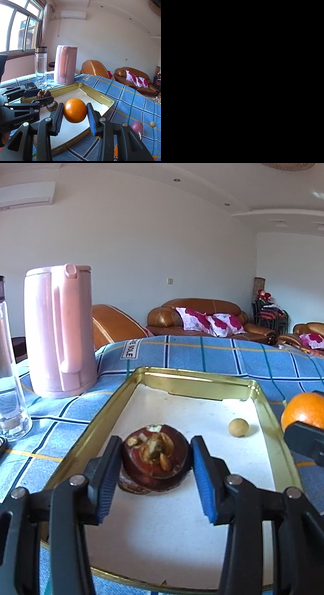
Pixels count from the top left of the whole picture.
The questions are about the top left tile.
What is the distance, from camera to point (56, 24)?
1.940m

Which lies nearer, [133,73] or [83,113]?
[83,113]

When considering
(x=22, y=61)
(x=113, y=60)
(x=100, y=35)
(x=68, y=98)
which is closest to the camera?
(x=68, y=98)

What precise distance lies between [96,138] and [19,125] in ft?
0.615

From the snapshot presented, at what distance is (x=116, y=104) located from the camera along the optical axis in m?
0.317

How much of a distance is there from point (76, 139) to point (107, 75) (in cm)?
123.2

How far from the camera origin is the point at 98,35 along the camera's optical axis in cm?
216.5

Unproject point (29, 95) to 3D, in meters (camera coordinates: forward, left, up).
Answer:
(0.152, 0.124, -0.035)

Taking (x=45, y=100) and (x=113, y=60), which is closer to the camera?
(x=45, y=100)

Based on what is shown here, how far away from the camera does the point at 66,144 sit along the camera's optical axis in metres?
0.104

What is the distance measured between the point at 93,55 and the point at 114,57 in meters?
0.792

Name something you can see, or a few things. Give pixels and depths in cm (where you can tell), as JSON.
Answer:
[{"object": "table", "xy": [129, 99], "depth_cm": 32.7}, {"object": "purple fruit", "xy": [136, 127]}]

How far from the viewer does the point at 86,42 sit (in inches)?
88.29

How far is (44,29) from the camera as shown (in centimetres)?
166.4

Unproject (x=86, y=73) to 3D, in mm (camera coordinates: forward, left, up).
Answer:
(1665, -138, 148)

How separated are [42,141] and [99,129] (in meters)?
0.056

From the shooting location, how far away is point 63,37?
84.70 inches

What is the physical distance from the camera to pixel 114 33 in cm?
211.8
